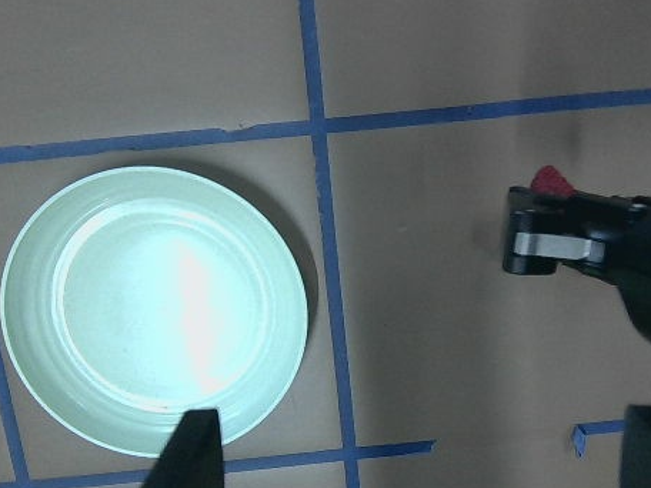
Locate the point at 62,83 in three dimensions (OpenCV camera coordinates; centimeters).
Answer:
(-16.5, -10.1, 43.6)

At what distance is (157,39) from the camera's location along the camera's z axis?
16.87 inches

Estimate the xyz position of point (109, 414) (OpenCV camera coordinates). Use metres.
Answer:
(-0.150, 0.119, 0.471)

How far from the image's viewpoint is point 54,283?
456 millimetres

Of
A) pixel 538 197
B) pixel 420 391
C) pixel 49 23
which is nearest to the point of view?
pixel 538 197

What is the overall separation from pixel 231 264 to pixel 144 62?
0.139m

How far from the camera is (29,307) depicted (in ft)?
1.490

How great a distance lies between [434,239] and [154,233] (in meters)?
0.186

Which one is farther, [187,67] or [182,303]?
[182,303]

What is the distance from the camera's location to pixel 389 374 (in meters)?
0.471

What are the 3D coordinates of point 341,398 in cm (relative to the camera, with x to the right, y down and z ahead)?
(1.2, 11.1, 47.6)

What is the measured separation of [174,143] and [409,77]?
0.157 meters

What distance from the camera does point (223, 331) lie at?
46.3 centimetres

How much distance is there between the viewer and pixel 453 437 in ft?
1.576

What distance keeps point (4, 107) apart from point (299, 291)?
219mm

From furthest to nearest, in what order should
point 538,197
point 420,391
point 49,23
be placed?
point 420,391
point 49,23
point 538,197

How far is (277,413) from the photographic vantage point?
0.479 meters

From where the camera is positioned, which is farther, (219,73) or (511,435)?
(511,435)

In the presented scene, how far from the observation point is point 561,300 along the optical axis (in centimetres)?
45.6

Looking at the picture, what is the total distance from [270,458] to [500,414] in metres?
0.171

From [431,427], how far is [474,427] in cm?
3.1

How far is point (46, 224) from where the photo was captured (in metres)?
0.440

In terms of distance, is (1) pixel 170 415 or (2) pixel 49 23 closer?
(2) pixel 49 23
